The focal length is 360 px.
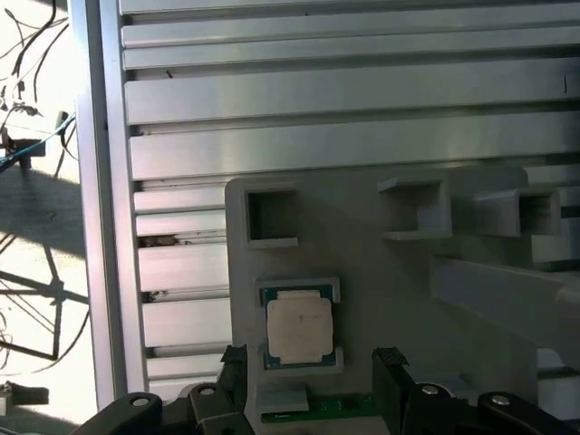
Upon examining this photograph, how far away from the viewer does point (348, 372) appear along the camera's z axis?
9.92 inches

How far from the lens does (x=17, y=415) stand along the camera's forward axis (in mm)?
1067

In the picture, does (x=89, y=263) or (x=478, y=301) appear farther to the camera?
(x=89, y=263)

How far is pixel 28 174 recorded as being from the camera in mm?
1057

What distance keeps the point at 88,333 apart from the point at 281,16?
1.122 m

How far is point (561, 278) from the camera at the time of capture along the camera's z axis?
0.137 meters

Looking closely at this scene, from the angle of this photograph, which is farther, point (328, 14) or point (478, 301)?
point (328, 14)

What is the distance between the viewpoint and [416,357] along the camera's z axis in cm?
25.4

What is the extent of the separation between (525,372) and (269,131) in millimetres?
254

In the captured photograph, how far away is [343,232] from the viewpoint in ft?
0.824

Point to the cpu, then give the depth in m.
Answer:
[299, 326], 0.236 m

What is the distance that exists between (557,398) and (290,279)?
0.723 feet

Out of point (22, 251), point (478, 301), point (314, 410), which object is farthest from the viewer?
point (22, 251)

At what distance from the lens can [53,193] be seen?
3.485ft

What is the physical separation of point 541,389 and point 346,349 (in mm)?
152

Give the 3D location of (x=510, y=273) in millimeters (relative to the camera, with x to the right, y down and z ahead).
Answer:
(101, 23, 163)

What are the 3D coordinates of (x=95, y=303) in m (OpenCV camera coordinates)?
(-0.138, 0.058, 0.252)

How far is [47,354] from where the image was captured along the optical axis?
3.497 ft
